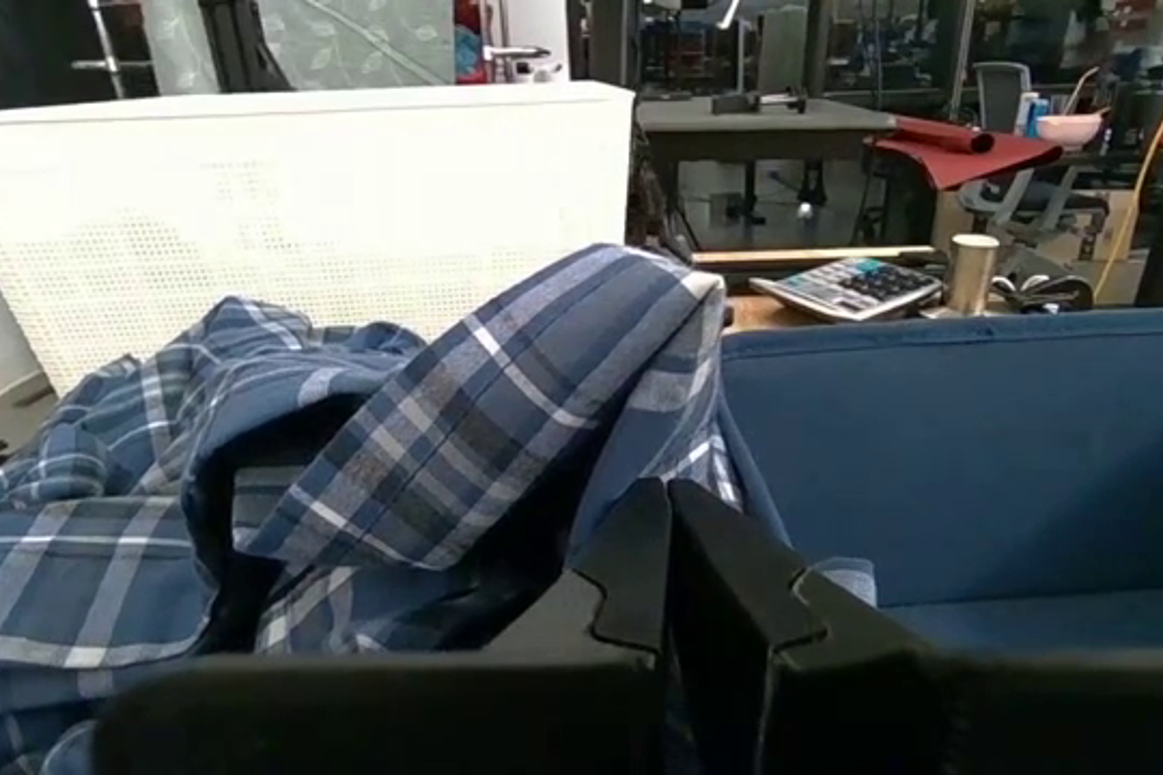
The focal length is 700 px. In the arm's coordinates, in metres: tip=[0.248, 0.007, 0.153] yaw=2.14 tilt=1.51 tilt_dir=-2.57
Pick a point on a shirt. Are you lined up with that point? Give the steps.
Shirt: at (552, 367)
Where the gripper would land if lowered straight down: (665, 508)
Offset right in the image ≈ -0.017 m
Offset up in the image ≈ 0.001 m
Image right, in the arm's axes = (cos(yaw), sin(yaw)) = (cos(2.14), sin(2.14)) = (-0.539, 0.842)
Image up, in the arm's axes = (-sin(yaw), cos(yaw)) = (-0.842, -0.539)
Move = offset right × image right + offset up × image up = -0.017 × (-0.539, 0.842) + 0.001 × (-0.842, -0.539) = (0.008, -0.015) m
Goal = tip + move = (0.248, 0.007) + (0.008, -0.015) = (0.256, -0.008) m
Distance to move = √(0.008² + (-0.015)²) = 0.017 m
Lined up (within 0.02 m)? 0.017 < 0.02, so yes
